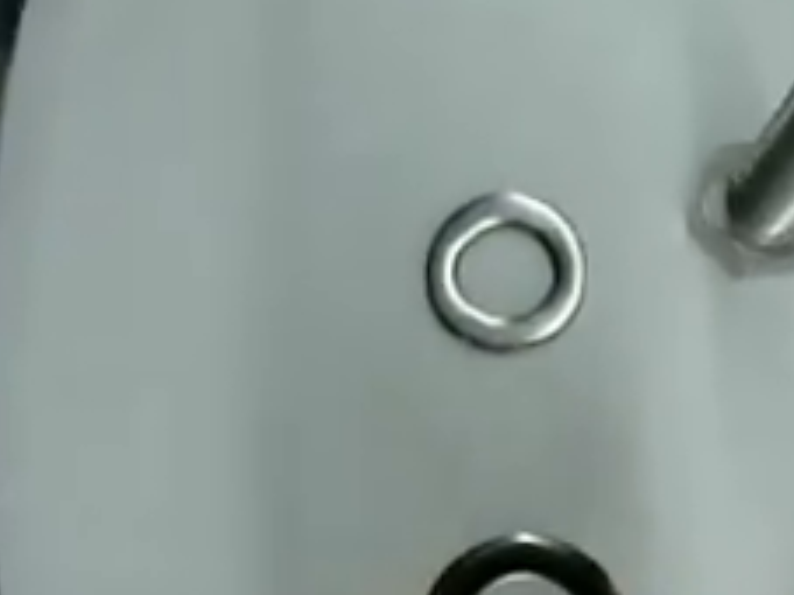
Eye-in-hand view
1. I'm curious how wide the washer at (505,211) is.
36 mm
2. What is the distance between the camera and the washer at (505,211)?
171 mm
